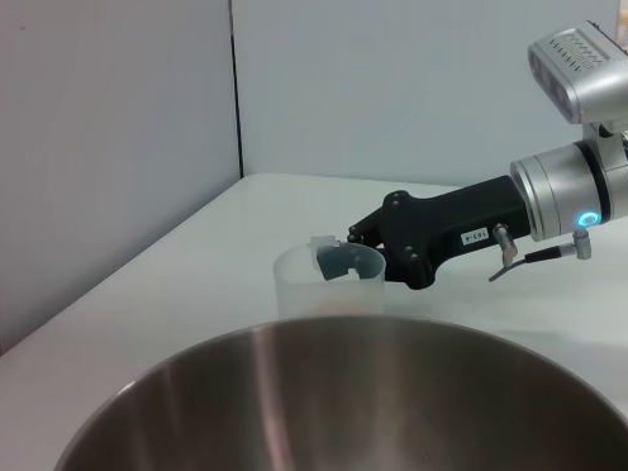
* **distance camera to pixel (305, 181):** 0.872 m
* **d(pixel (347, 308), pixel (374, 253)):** 0.043 m
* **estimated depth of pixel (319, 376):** 0.386 m
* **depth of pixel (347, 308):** 0.477 m
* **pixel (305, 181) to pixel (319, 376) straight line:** 0.503 m
